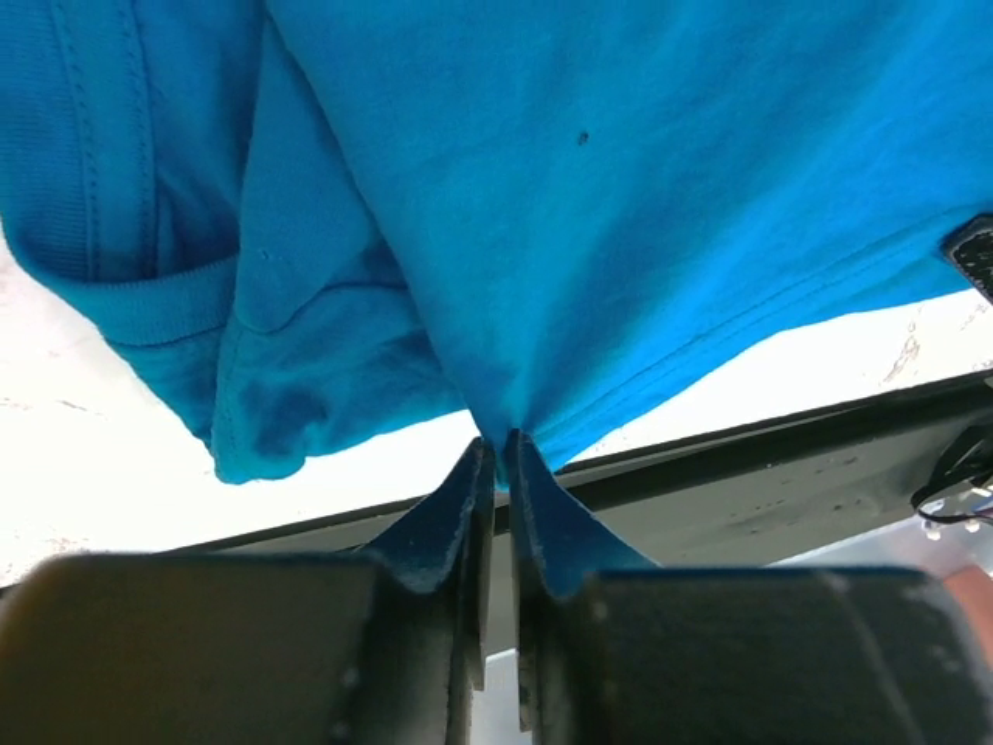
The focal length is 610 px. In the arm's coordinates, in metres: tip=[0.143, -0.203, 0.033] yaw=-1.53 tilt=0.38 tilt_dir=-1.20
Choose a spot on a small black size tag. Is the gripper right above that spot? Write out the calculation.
Small black size tag: at (967, 247)
Where the gripper would land: (498, 451)
Error right in the picture ≈ 0.129 m
Error up in the picture ≈ 0.032 m
Picture right, in the arm's axes = (cos(yaw), sin(yaw)) = (cos(-1.53), sin(-1.53)) = (0.041, -0.999)
Picture up, in the arm's axes = (-sin(yaw), cos(yaw)) = (0.999, 0.041)
Move = error right × picture right + error up × picture up = 0.129 × (0.041, -0.999) + 0.032 × (0.999, 0.041) = (0.037, -0.128) m
New position = tip + move = (0.143, -0.203) + (0.037, -0.128) = (0.180, -0.331) m
Distance to move = √(0.037² + (-0.128)²) = 0.133 m
Lined up (within 0.02 m)? 0.133 ≥ 0.02, so no
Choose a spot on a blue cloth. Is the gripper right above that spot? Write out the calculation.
Blue cloth: at (343, 221)
Where the gripper would land: (498, 451)
Error right in the picture ≈ -0.026 m
Error up in the picture ≈ 0.061 m
Picture right, in the arm's axes = (cos(yaw), sin(yaw)) = (cos(-1.53), sin(-1.53)) = (0.041, -0.999)
Picture up, in the arm's axes = (-sin(yaw), cos(yaw)) = (0.999, 0.041)
Move = error right × picture right + error up × picture up = -0.026 × (0.041, -0.999) + 0.061 × (0.999, 0.041) = (0.060, 0.028) m
New position = tip + move = (0.143, -0.203) + (0.060, 0.028) = (0.203, -0.175) m
Distance to move = √(0.060² + 0.028²) = 0.066 m
Lined up (within 0.02 m)? 0.066 ≥ 0.02, so no
